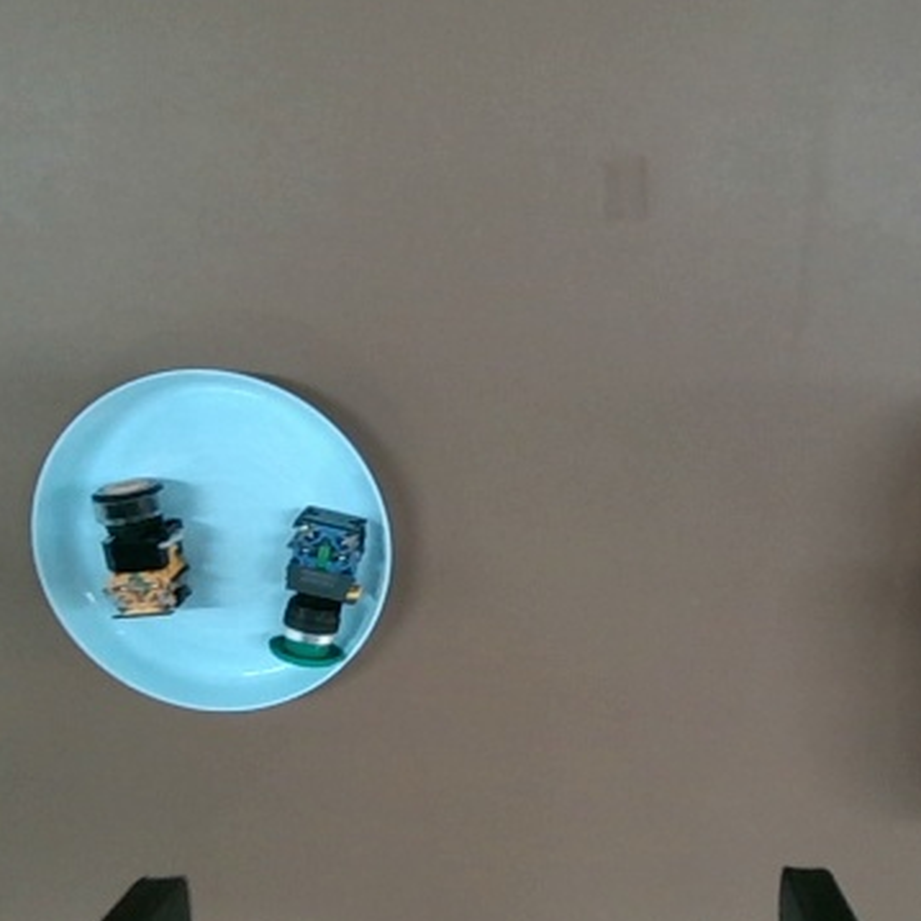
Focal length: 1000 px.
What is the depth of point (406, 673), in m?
0.550
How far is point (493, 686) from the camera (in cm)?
55.2
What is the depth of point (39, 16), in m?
0.463
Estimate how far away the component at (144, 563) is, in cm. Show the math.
Actual size ≈ 6.8 cm
Edges: (133, 481), (151, 614)
Size in the image = √((151 − 133)² + (614 − 481)²) = 134 px
Depth = focal length × actual size / size in the image = 1000 × 6.8 / 134 = 50.7 cm
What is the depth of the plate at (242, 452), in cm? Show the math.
Actual size ≈ 18.1 cm
Edges: (94, 658), (330, 422)
Size in the image = √((330 − 94)² + (658 − 422)²) = 334 px
Depth = focal length × actual size / size in the image = 1000 × 18.1 / 334 = 54.2 cm
